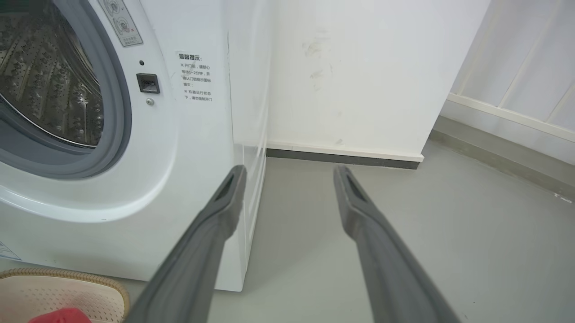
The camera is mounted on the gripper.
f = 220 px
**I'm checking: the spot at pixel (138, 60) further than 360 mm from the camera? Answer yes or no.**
no

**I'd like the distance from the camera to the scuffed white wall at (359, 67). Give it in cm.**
about 79.9 cm

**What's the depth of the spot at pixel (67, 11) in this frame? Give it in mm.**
about 214 mm

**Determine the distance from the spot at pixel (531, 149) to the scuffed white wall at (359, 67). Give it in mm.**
about 1141 mm

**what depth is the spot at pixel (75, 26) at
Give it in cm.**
about 22.2 cm

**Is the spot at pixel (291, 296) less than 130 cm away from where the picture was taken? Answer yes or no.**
yes

